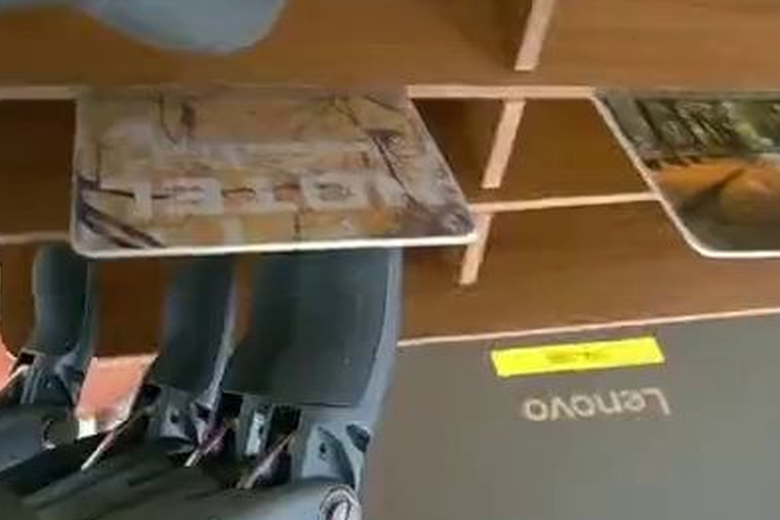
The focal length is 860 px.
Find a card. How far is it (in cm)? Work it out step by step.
Location: (268, 171)
Endpoints: (72, 175), (445, 162)
Span in the image = sqrt((445 - 72)^2 + (175 - 162)^2) = 373 px
Physical span ≈ 5.3 cm
Depth = focal length * physical span / span in the image = 860 * 5.3 / 373 = 12.2 cm
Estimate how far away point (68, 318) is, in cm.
16.8
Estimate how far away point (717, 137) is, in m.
0.145
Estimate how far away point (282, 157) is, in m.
0.123
